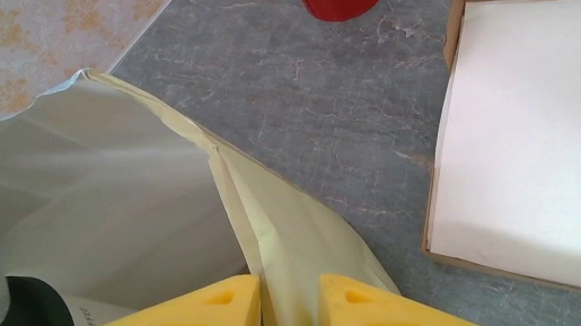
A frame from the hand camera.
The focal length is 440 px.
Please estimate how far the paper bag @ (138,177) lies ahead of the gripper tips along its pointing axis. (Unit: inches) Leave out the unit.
5.3
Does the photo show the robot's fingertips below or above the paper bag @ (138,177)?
below
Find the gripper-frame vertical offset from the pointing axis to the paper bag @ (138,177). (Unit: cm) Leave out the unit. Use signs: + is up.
-5.7
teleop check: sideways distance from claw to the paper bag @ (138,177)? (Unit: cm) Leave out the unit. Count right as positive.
-8.2
